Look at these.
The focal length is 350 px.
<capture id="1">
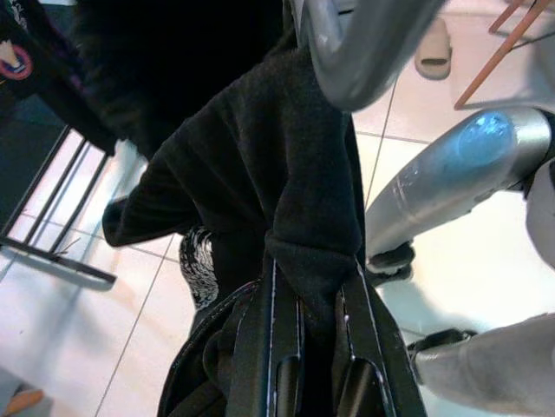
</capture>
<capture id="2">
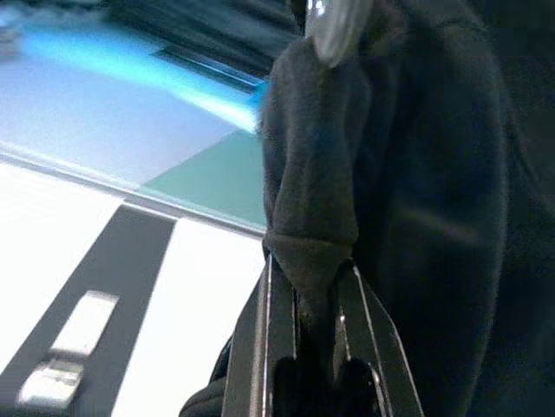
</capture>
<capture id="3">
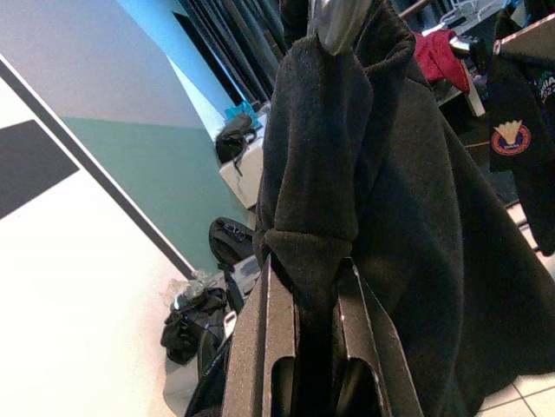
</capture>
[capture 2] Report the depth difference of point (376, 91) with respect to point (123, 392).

about -60.7 centimeters

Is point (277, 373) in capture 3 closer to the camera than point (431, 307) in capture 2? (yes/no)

yes

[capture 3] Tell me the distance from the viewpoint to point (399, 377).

about 6.3 centimeters

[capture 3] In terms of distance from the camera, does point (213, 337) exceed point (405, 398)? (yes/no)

yes

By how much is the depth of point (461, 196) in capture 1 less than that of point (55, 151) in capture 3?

71.5 centimeters

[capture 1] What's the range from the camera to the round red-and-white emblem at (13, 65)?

about 76.2 centimeters

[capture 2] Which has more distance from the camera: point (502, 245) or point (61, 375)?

point (61, 375)

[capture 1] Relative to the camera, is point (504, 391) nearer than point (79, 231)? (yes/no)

yes

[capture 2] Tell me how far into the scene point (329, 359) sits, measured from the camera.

about 6.9 centimeters

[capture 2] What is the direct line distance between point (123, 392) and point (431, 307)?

about 77.1 centimeters

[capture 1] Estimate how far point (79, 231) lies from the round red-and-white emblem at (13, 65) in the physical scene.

about 49.1 centimeters

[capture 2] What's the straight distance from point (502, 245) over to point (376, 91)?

about 5.0 centimeters

